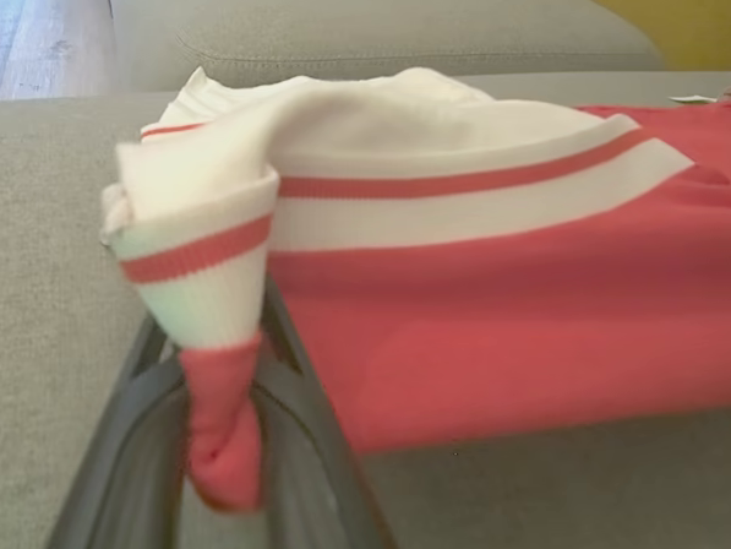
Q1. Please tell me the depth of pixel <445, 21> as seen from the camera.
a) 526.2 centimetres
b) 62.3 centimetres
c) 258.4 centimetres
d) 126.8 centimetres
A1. b) 62.3 centimetres

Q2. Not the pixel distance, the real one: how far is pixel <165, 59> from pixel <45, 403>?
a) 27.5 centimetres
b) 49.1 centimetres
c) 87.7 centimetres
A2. b) 49.1 centimetres

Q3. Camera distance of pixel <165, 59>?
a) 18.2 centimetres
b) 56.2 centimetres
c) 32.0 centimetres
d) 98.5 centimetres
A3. b) 56.2 centimetres

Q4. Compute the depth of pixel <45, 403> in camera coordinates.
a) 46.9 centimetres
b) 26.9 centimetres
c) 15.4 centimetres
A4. c) 15.4 centimetres

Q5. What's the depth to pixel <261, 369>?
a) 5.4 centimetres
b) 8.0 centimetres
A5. b) 8.0 centimetres

